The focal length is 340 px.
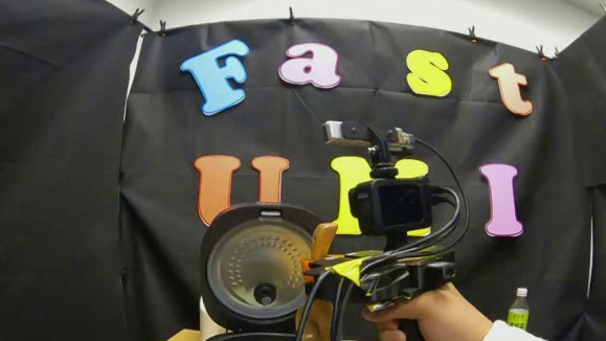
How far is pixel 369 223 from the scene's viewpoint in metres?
0.29

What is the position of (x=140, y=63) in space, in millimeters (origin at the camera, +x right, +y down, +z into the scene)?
(-618, -532, 1180)

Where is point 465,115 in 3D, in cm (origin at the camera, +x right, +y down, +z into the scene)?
(61.3, -27.2, 116.7)

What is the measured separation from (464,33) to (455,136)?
0.60 meters

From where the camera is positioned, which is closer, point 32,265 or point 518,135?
point 32,265

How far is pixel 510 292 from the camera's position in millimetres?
961

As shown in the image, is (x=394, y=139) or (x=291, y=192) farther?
(x=291, y=192)

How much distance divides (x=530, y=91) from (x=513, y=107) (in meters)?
0.17

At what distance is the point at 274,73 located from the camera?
120.4cm

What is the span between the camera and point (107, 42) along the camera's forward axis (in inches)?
39.68

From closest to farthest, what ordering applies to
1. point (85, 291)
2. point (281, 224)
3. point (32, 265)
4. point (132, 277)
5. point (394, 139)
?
point (394, 139), point (281, 224), point (32, 265), point (85, 291), point (132, 277)

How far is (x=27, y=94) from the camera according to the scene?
0.70m

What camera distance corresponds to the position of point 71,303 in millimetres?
734

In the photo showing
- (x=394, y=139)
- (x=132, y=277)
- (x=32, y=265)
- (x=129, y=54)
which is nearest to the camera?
(x=394, y=139)

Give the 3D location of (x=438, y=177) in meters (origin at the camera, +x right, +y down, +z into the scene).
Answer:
(0.473, 0.005, 1.116)

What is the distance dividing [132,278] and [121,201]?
1.004 ft

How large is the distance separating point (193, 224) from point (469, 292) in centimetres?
98.2

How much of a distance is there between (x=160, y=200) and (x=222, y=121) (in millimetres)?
376

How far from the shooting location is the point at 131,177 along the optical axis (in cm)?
104.1

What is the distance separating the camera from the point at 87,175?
2.944 feet

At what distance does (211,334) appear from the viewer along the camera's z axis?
615 mm

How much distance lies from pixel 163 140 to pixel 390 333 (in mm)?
1053
